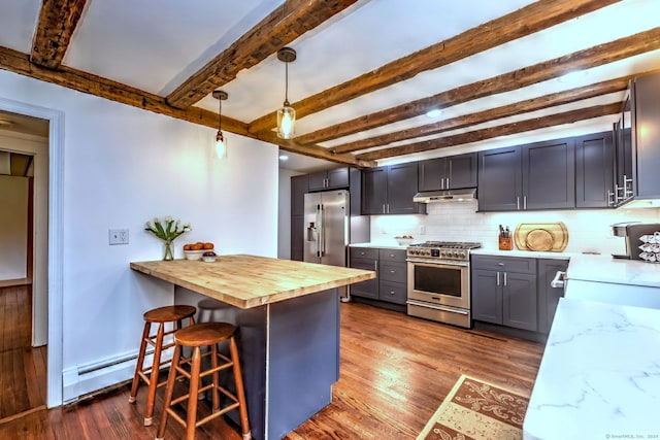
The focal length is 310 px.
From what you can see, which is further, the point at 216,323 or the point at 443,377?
the point at 443,377

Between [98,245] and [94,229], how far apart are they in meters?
0.13

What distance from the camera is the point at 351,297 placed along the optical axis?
489 cm

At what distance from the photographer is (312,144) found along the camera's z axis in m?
3.98

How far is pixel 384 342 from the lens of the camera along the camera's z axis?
3.20 metres

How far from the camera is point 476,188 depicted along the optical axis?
13.0ft

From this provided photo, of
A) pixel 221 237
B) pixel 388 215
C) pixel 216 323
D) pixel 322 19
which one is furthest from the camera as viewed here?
pixel 388 215

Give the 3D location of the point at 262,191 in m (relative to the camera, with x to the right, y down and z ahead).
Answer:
(-0.74, -0.32, 3.42)

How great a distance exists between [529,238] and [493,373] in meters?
1.88

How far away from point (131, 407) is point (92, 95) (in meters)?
2.24

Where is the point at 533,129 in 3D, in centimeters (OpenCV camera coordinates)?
(209, -93, 319)

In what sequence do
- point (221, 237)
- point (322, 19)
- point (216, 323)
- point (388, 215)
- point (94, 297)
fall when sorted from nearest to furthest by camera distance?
point (322, 19) → point (216, 323) → point (94, 297) → point (221, 237) → point (388, 215)

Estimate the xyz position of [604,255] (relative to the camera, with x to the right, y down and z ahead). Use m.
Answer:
(2.87, 0.37, 3.25)

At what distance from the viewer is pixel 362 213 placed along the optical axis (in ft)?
16.5

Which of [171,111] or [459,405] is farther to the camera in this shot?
[171,111]

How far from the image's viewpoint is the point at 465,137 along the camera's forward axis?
3.62 m

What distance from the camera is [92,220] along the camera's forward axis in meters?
2.31

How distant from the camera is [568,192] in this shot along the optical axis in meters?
3.33

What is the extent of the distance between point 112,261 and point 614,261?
401 centimetres

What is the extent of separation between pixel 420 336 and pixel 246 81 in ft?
9.87

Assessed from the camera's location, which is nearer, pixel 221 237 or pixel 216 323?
pixel 216 323

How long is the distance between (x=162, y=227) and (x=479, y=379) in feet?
9.35

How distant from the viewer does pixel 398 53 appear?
6.51 ft
